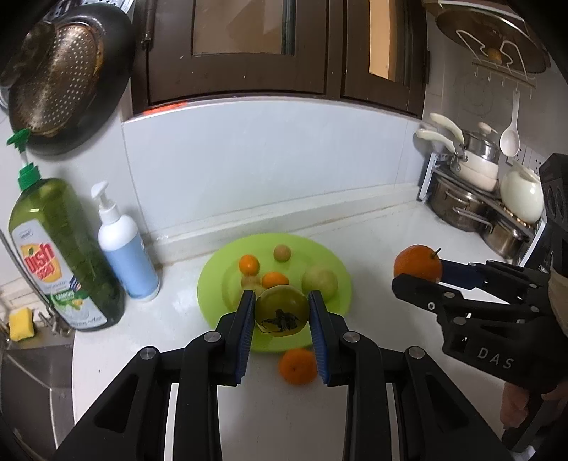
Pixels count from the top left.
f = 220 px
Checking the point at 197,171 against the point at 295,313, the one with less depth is the point at 295,313.
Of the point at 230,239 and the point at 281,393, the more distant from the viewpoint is the point at 230,239.
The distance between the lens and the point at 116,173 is 24 centimeters.
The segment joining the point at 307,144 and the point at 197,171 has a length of 19 centimeters.
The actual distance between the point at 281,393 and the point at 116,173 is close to 36 centimeters.
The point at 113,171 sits 23 centimeters from the camera.
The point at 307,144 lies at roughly 35 centimeters from the camera.
